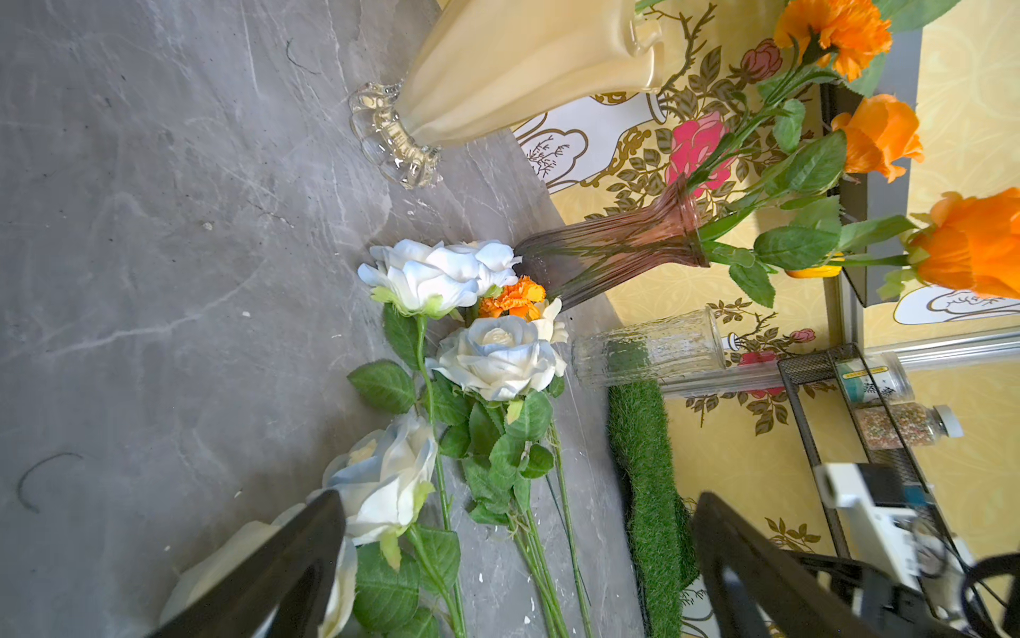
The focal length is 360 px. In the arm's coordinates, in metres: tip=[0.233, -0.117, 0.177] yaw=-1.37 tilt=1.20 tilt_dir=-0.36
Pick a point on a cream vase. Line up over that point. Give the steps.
Cream vase: pixel (512, 72)
Spot straight below the gripper: (247, 499)
Offset right in the image ≈ 0.037 m
Offset up in the image ≈ 0.241 m
Image right, in the arm's axes = (cos(yaw), sin(yaw)) = (cos(-1.37), sin(-1.37)) = (0.199, -0.980)
Image up, in the arm's axes = (-sin(yaw), cos(yaw)) = (0.980, 0.199)
Move = offset right × image right + offset up × image up = 0.037 × (0.199, -0.980) + 0.241 × (0.980, 0.199) = (0.244, 0.012) m
Goal = tip + move = (0.233, -0.117) + (0.244, 0.012) = (0.477, -0.105) m
Distance to move = √(0.244² + 0.012²) = 0.244 m
Lined up before moving (within 0.02 m)? 0.244 ≥ 0.02, so no
